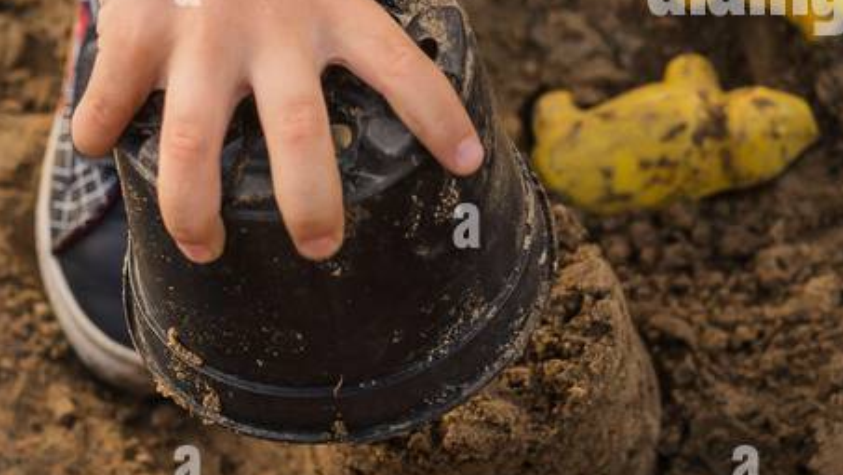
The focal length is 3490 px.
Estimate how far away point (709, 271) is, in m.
1.06
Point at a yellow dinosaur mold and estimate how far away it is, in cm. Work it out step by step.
Pixel: (667, 140)
Edges: (531, 157), (814, 123)
Span in the image = √((814 - 531)² + (157 - 123)²) = 285 px
Physical span ≈ 8.7 cm
Depth = focal length × physical span / span in the image = 3490 × 8.7 / 285 = 106.5 cm
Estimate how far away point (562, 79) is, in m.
1.10
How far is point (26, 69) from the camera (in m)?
1.13
